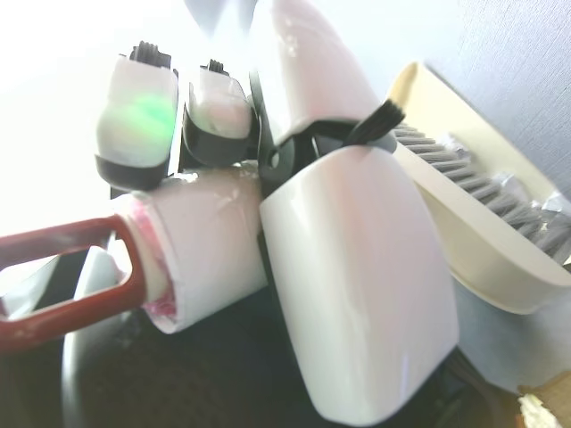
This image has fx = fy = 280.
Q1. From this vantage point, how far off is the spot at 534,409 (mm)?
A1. 260

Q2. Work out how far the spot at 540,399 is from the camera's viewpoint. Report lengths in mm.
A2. 261

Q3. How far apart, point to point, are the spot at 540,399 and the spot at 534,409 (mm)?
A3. 11

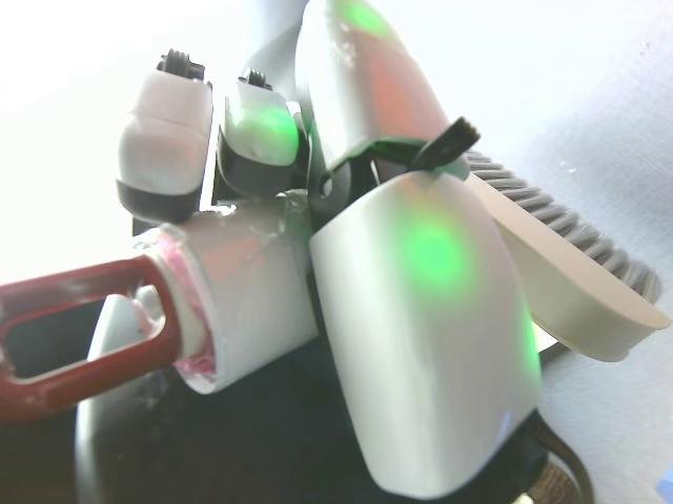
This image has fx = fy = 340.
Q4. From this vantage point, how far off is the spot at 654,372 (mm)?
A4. 222

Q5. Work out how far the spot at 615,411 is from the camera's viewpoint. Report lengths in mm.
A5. 262

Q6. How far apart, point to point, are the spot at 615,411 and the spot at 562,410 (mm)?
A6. 56

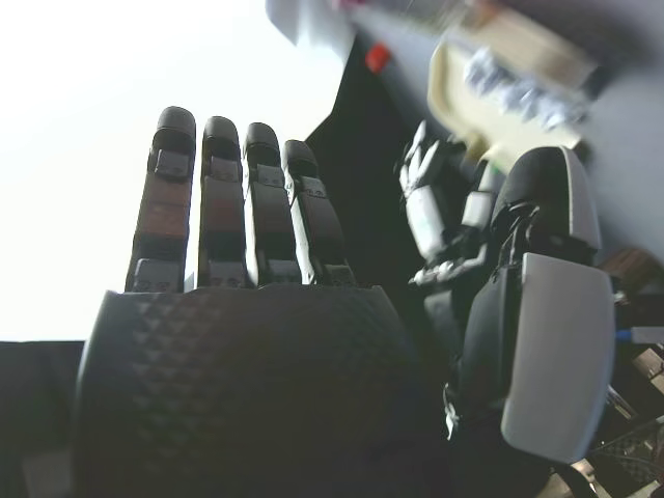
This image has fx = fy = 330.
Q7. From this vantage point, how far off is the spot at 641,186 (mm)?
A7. 301

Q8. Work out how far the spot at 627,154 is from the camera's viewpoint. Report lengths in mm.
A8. 284

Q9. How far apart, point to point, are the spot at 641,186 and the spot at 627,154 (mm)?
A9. 43

